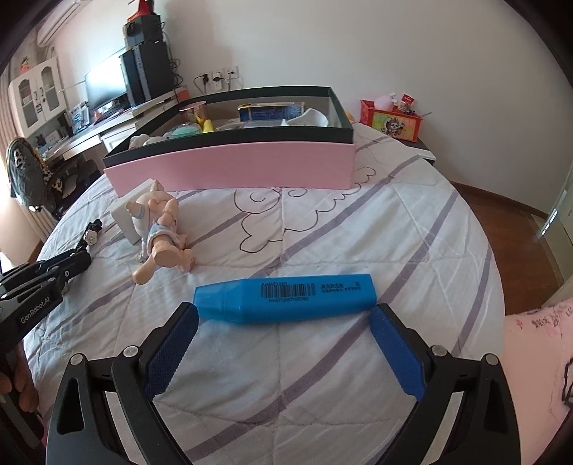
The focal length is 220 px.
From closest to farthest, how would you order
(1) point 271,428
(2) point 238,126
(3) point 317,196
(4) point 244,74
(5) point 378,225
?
(1) point 271,428, (5) point 378,225, (3) point 317,196, (2) point 238,126, (4) point 244,74

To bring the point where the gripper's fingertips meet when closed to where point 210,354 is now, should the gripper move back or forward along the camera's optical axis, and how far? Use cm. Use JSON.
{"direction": "back", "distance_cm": 2.2}

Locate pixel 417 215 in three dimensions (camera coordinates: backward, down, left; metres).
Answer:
(-0.165, -0.026, -0.117)

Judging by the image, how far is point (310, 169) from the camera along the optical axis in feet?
0.607

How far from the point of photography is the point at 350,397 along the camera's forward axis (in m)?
0.086

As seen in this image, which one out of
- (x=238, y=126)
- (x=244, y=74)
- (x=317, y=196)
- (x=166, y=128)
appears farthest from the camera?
(x=244, y=74)

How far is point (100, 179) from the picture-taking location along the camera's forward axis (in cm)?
26.9

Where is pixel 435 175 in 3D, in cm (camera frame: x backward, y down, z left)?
(-21.2, -8.5, -18.7)

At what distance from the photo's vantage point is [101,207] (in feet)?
0.703

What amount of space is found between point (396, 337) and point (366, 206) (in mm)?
123

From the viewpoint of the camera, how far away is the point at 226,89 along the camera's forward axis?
109.9 centimetres

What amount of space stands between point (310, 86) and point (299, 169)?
9.52 inches

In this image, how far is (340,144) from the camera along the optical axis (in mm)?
163

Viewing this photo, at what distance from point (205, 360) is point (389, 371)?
3.93 inches

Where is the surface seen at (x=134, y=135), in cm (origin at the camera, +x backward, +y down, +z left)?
(-23.3, -15.7, 21.1)

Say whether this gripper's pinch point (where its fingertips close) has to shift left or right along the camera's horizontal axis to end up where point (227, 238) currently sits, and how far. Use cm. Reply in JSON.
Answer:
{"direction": "left", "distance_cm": 4.3}

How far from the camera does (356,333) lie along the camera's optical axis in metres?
0.109

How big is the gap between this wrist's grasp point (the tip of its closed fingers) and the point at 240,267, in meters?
0.040

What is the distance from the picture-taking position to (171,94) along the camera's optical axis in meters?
0.975

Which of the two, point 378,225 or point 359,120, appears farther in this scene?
point 359,120

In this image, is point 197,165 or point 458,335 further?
point 197,165

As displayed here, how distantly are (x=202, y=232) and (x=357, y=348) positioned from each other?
141 millimetres

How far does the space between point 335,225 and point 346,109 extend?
132.9 centimetres

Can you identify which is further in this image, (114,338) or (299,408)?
(114,338)

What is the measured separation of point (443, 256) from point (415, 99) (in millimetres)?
1443

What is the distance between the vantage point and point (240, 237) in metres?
0.164

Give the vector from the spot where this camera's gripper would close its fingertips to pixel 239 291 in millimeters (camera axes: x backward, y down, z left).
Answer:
(13, -11, 24)
